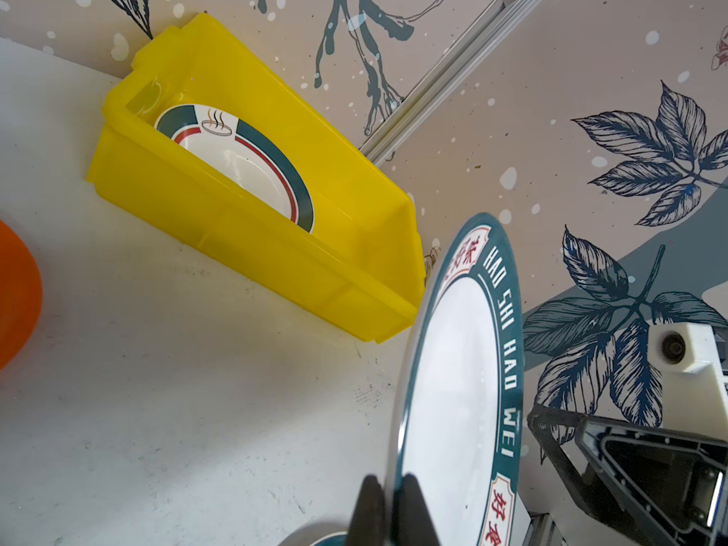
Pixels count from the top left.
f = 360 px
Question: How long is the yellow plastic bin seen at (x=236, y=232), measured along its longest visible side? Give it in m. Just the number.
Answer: 0.376

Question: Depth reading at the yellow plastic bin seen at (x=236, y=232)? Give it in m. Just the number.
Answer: 0.355

